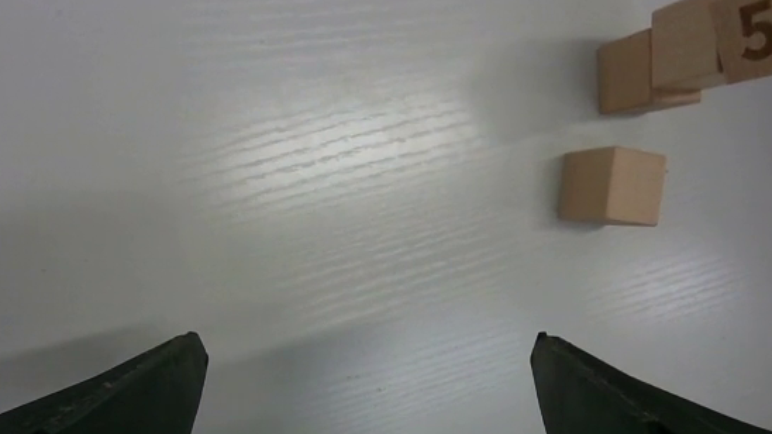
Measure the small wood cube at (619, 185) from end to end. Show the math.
True size ≈ 4.1 cm
Opposite edges: (562, 181), (663, 189)
Apparent size = √((663 − 562)² + (189 − 181)²) = 101 px
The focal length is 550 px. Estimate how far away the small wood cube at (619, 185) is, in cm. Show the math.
Distance = focal length × true size / apparent size = 550 × 4.1 / 101 = 22.3 cm
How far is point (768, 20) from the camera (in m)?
0.175
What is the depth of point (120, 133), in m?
0.180
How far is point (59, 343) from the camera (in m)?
0.180
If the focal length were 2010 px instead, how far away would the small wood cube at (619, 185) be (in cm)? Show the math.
Distance = focal length × true size / apparent size = 2010 × 4.1 / 101 = 81.6 cm
